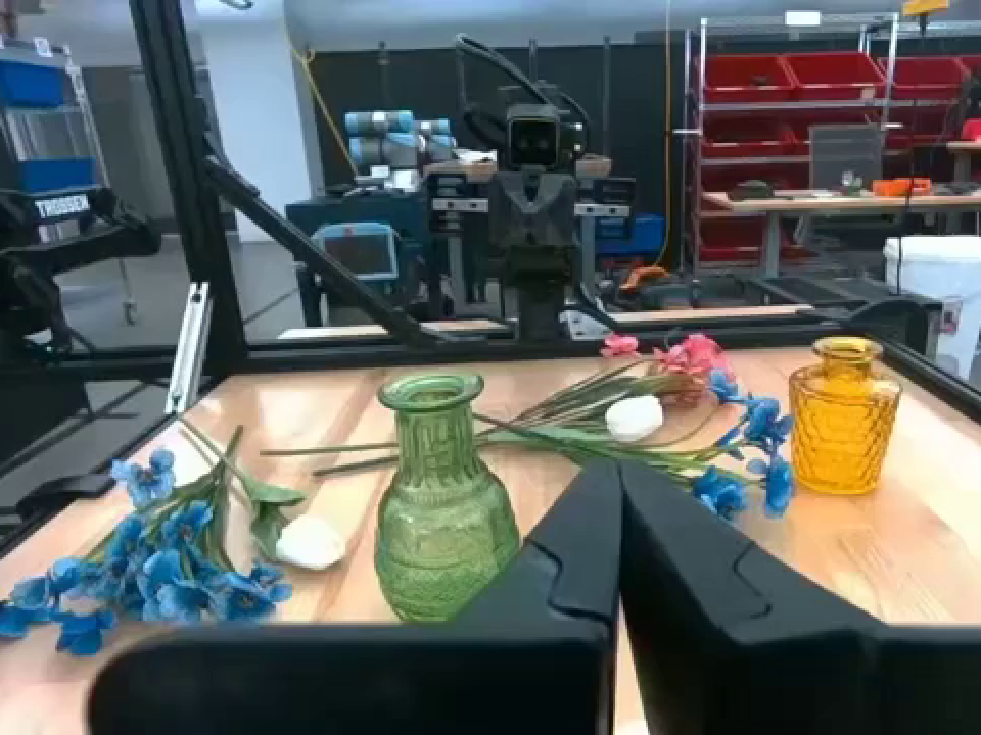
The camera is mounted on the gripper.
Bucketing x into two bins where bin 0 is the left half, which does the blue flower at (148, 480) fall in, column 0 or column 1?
column 0

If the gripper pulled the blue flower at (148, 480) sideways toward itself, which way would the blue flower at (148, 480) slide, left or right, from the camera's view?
right

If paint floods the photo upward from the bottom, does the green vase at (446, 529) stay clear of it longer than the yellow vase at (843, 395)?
no

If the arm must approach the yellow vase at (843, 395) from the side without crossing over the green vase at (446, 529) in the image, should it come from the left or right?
right

